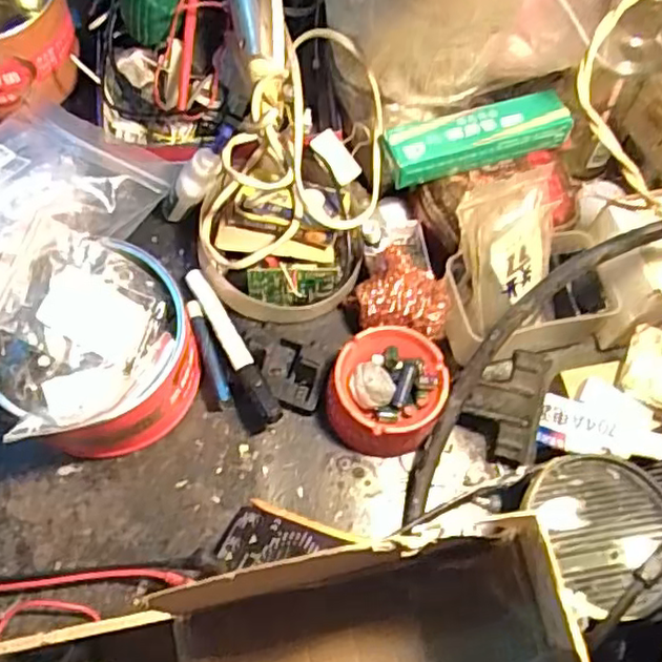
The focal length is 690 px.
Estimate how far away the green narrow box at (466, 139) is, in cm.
51.5
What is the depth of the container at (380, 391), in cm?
48.6
